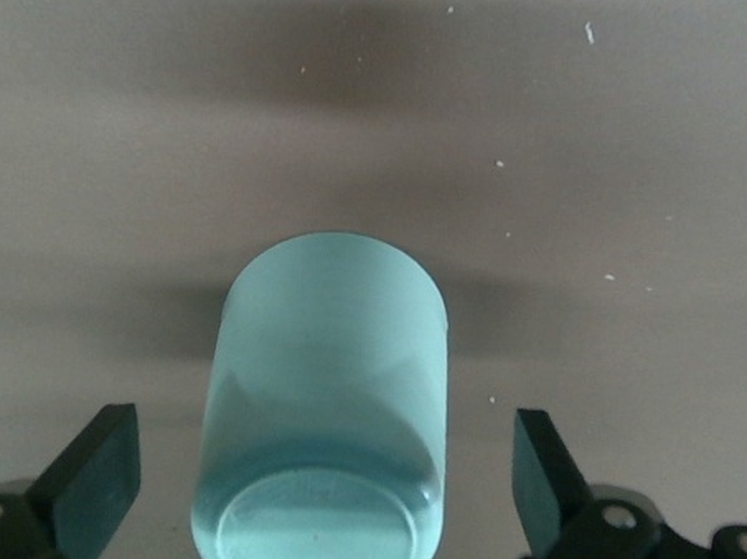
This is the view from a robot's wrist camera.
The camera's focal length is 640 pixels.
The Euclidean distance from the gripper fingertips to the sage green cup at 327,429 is 35 millimeters.
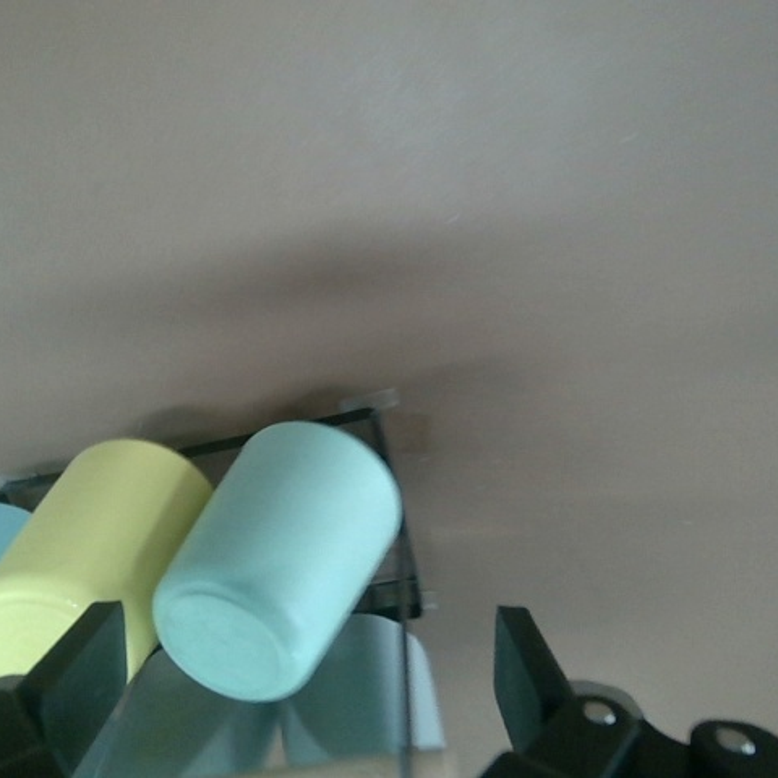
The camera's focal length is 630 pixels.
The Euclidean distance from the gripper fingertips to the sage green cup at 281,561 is 43 millimeters.
